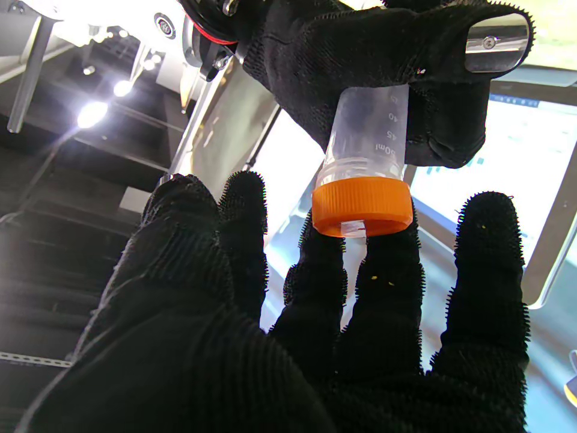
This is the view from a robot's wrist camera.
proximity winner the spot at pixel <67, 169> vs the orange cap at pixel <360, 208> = The orange cap at pixel <360, 208>
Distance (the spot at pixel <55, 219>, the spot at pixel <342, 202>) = 3.66 metres
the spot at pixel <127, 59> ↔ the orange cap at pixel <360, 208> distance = 4.77 metres
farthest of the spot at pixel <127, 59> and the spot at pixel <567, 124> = The spot at pixel <127, 59>
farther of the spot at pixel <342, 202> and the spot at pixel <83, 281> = The spot at pixel <83, 281>
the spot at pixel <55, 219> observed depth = 3.05 metres
